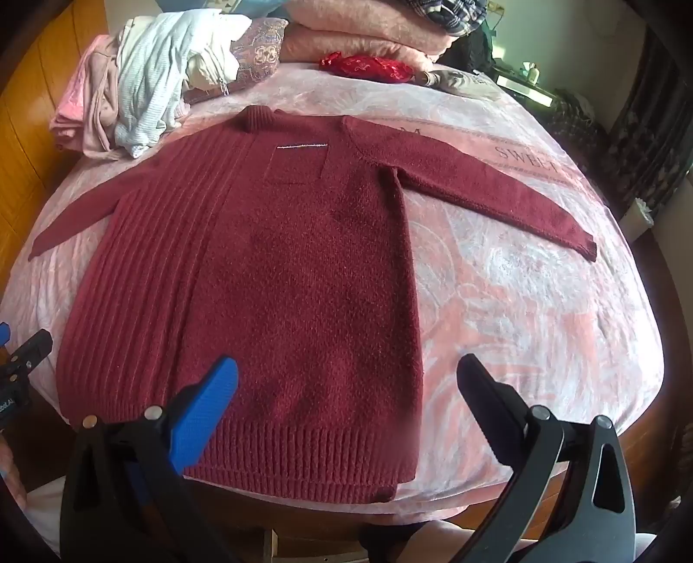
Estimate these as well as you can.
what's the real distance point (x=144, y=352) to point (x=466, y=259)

384 millimeters

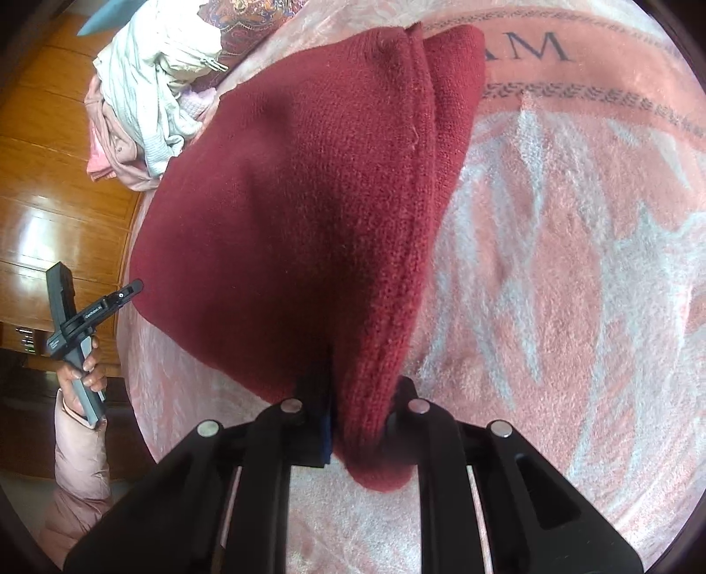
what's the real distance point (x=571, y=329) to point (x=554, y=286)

19 millimeters

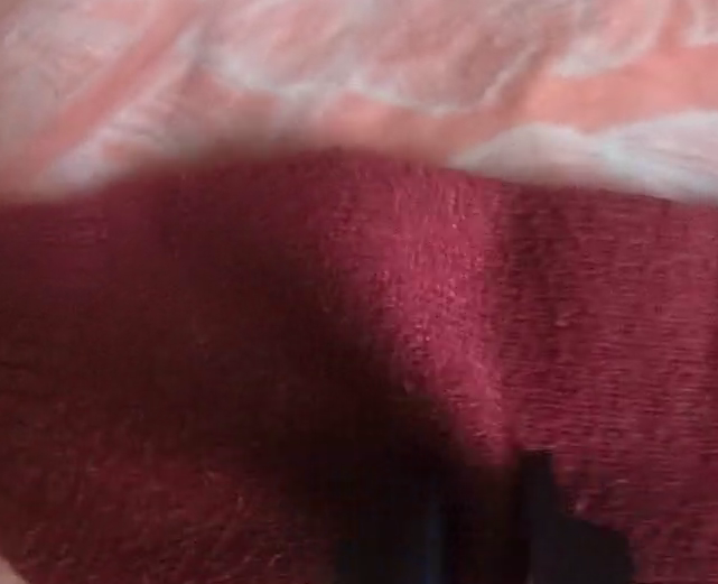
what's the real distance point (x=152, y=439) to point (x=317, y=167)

67 millimeters

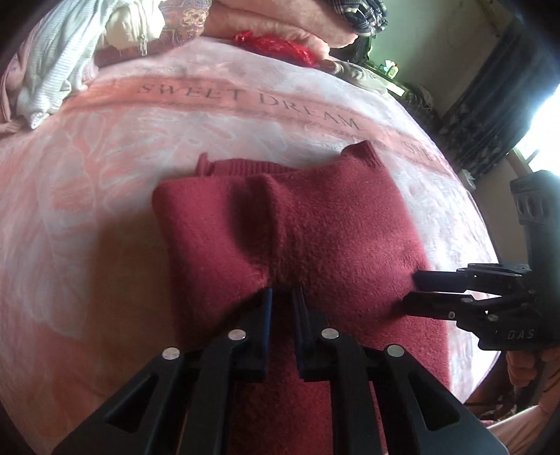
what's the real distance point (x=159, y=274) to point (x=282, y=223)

98 millimeters

